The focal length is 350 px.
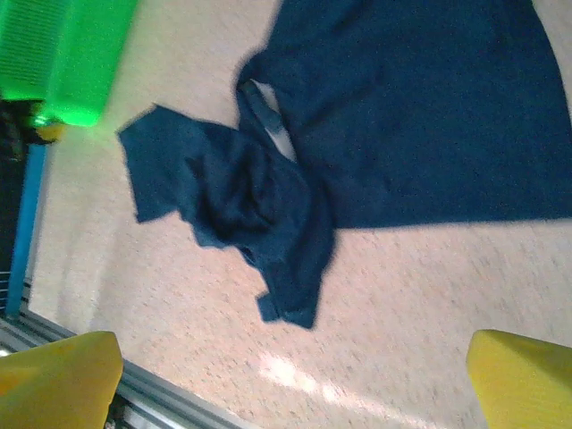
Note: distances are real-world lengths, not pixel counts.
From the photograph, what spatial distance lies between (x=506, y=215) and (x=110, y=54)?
59.1cm

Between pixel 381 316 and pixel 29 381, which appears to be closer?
pixel 29 381

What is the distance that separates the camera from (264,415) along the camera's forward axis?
0.39 meters

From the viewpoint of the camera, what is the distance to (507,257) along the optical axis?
0.949 feet

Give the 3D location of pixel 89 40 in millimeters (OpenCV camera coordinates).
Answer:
(-294, -265, 516)

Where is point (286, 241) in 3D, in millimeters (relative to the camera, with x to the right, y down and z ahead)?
(-1, 23, 339)

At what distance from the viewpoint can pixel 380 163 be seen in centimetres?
34.5

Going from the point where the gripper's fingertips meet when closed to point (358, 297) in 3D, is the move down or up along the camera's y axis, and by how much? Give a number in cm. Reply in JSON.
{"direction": "down", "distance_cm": 4.4}

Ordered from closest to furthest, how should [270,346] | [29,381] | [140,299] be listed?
[29,381] → [270,346] → [140,299]

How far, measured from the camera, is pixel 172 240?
48.0cm

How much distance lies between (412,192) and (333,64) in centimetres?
16.5

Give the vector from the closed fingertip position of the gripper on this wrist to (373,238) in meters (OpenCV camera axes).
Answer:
(0.083, -0.015, 0.253)

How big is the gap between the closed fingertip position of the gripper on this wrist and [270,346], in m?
0.32

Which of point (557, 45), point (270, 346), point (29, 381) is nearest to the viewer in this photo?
point (29, 381)

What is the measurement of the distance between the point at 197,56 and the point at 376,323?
1.367 ft

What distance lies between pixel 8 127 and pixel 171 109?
8.49 inches

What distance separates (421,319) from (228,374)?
0.23 meters

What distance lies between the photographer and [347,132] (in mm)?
365

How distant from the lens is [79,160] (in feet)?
1.99

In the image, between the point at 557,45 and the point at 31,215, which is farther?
the point at 31,215

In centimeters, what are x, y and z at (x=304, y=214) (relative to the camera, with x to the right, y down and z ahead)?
(1.7, -0.4, 34.1)

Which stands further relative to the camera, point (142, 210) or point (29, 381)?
point (142, 210)

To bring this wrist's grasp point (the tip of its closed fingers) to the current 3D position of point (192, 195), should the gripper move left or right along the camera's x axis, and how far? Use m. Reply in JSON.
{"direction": "left", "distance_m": 0.107}

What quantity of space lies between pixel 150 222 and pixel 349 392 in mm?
347

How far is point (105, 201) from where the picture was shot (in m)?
0.56

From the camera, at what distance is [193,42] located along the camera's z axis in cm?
49.3

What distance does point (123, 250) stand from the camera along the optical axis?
528 mm
